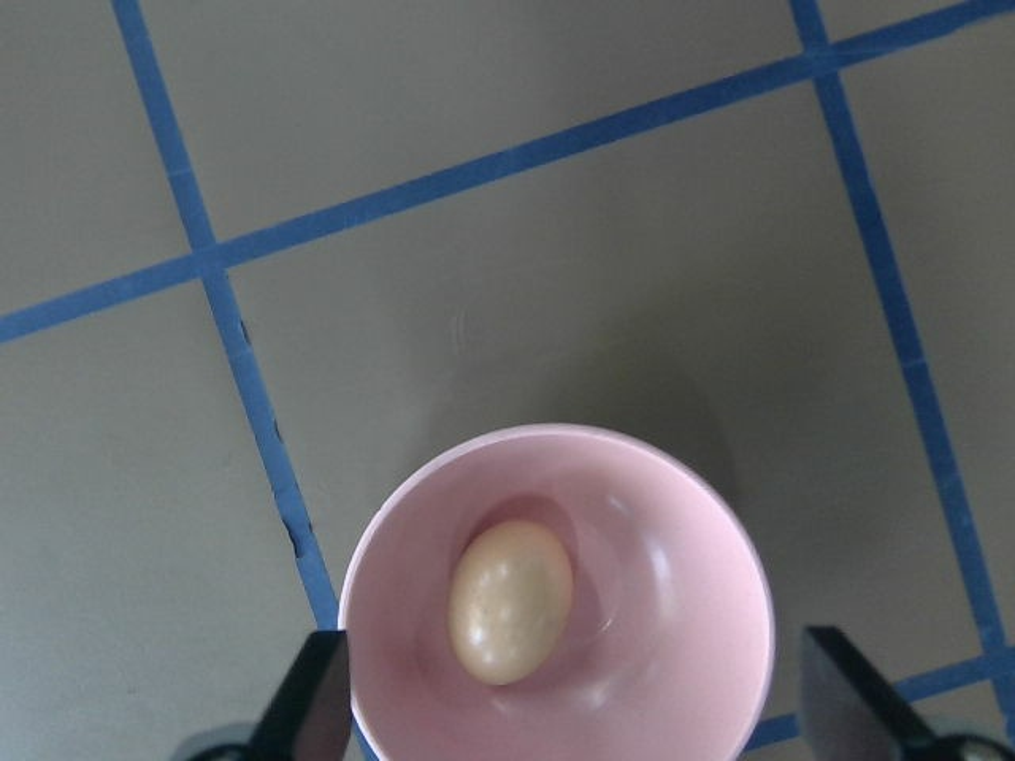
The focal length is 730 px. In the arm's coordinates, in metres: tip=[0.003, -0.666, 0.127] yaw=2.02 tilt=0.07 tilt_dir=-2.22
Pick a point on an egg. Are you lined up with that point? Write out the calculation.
Egg: pixel (513, 579)
Going straight down, the gripper lands at: (556, 527)
Error right in the picture ~ -0.016 m
Error up in the picture ~ -0.015 m
Picture right, in the arm's axes = (cos(yaw), sin(yaw)) = (cos(2.02), sin(2.02)) = (-0.434, 0.901)
Picture up, in the arm's axes = (-sin(yaw), cos(yaw)) = (-0.901, -0.434)
Move = error right * picture right + error up * picture up = -0.016 * (-0.434, 0.901) + (-0.015) * (-0.901, -0.434) = (0.020, -0.008) m
Target = tip + move = (0.003, -0.666) + (0.020, -0.008) = (0.023, -0.674) m
Distance to move = sqrt(0.020**2 + (-0.008)**2) = 0.022 m
Lined up (within 0.02 m)? 0.022 >= 0.02, so no
